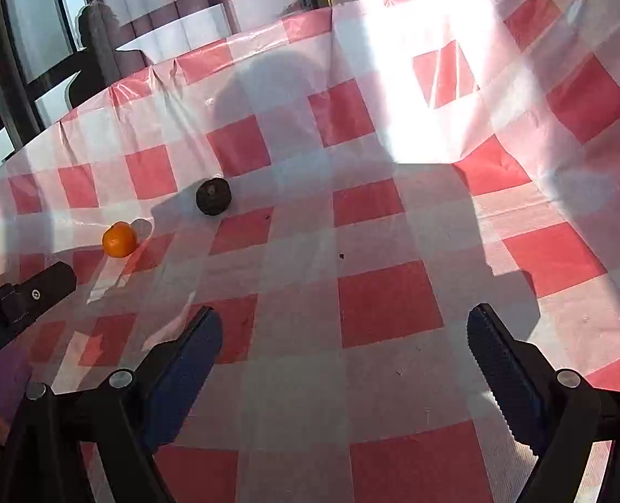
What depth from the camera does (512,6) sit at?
211mm

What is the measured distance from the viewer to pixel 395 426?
0.449ft

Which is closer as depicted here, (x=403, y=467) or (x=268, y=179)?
(x=403, y=467)

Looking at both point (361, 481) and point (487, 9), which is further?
point (487, 9)

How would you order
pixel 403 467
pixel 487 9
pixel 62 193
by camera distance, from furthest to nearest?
pixel 62 193 > pixel 487 9 > pixel 403 467

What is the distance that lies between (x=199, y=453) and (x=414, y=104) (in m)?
0.320

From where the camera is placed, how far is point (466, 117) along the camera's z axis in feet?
0.875

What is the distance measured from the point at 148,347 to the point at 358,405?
15.8cm

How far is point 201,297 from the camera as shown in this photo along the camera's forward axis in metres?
0.248

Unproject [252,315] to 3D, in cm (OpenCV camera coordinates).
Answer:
(-3.8, 4.2, 21.9)

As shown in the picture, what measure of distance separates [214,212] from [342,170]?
137 mm

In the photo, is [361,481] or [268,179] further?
[268,179]

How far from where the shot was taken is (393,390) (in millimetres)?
152

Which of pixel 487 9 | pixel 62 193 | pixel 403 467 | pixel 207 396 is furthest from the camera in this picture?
pixel 62 193

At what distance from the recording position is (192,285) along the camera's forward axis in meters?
0.262

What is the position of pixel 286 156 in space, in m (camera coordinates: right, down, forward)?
(-0.025, -0.096, 0.332)

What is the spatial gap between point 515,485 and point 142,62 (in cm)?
75.4

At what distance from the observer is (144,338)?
9.06 inches

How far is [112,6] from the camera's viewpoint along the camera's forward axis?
43.9 cm

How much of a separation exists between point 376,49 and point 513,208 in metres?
0.189

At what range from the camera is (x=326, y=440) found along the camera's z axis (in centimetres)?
14.2

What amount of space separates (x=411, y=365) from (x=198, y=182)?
0.288m

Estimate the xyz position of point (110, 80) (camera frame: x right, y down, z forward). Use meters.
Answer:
(-0.409, -0.323, 0.520)
